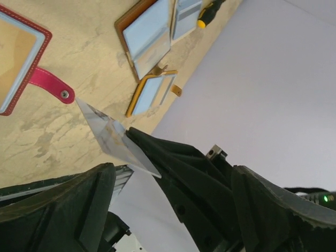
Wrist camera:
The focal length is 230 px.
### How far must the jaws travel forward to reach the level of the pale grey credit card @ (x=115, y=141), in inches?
1.3 in

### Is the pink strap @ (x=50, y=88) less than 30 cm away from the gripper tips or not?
yep

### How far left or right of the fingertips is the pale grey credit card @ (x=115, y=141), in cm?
left: 4.6 cm

